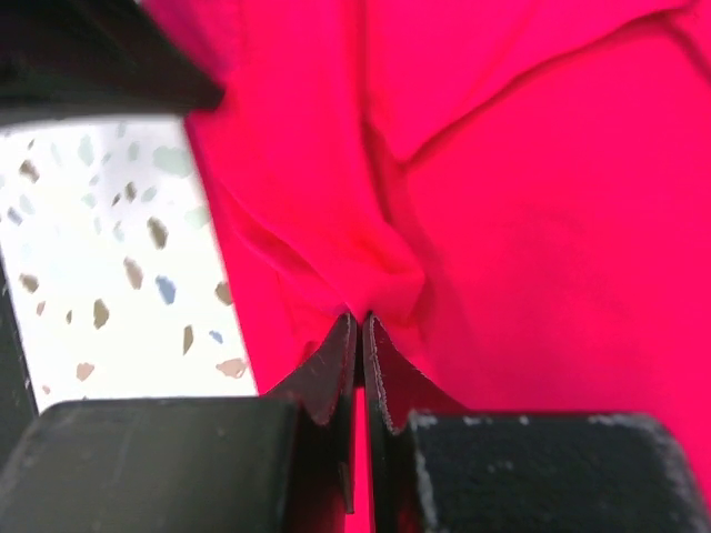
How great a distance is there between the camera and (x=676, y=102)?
147 mm

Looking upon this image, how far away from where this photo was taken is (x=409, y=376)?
0.091 metres

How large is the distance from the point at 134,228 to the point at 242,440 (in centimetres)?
25.4

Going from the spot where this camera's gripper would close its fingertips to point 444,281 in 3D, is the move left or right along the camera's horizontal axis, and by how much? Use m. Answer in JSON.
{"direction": "right", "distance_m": 0.035}

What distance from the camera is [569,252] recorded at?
6.42 inches

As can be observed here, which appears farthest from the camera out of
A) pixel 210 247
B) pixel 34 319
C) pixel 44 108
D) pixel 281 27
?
pixel 34 319

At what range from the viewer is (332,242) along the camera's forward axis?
0.182 meters

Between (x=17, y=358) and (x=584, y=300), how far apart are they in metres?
0.350

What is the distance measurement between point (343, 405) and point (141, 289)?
0.215 m

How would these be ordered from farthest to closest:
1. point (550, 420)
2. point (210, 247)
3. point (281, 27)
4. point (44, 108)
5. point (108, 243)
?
point (108, 243) > point (210, 247) > point (281, 27) > point (44, 108) > point (550, 420)

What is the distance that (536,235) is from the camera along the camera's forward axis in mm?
167

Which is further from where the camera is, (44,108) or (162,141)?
(162,141)

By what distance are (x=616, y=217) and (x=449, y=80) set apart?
3.22 inches

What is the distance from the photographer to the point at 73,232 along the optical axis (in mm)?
270

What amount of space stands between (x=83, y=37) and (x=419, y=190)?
13.4 centimetres

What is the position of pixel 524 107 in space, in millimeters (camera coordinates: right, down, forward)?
(61, -63, 165)

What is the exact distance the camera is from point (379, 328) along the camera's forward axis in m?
0.129

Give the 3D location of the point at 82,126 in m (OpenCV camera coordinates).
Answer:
(-0.170, -0.089, 0.261)

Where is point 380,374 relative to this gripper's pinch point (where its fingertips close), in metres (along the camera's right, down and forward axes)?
(0.005, 0.004, -0.057)

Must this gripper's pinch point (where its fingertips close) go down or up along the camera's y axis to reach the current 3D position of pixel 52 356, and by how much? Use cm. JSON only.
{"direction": "down", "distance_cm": 3.7}

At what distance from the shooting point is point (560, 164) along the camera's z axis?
162 mm

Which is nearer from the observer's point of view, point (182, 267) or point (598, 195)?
point (598, 195)

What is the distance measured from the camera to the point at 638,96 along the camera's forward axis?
15.1cm

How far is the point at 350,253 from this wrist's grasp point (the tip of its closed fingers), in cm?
3.9

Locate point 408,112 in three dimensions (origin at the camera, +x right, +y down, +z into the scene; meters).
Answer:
(0.018, -0.066, 0.178)

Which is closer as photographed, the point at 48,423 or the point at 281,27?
the point at 48,423

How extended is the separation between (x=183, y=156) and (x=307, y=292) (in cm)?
10.9
